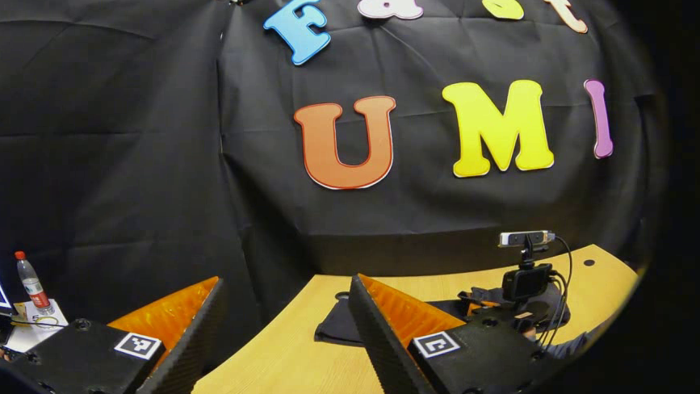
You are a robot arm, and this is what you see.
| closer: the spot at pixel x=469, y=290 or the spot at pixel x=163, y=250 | spot at pixel x=163, y=250 |
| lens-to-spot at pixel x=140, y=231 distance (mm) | 525 |
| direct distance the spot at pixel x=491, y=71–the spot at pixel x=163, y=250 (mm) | 1211 |
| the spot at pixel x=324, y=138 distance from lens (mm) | 812 |
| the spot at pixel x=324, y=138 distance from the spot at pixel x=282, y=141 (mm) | 144 |
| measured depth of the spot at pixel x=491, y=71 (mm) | 676 |
